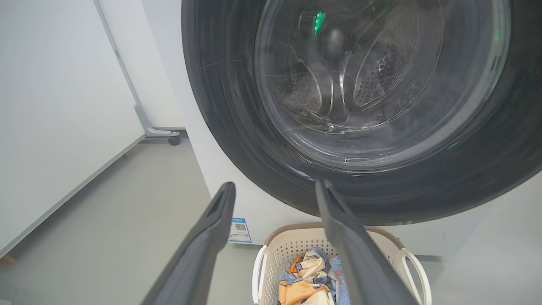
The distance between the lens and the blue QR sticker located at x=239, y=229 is 0.534 metres.
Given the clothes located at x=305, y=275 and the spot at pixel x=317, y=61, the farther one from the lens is the clothes located at x=305, y=275.
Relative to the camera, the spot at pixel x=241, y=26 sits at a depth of 0.280 metres.
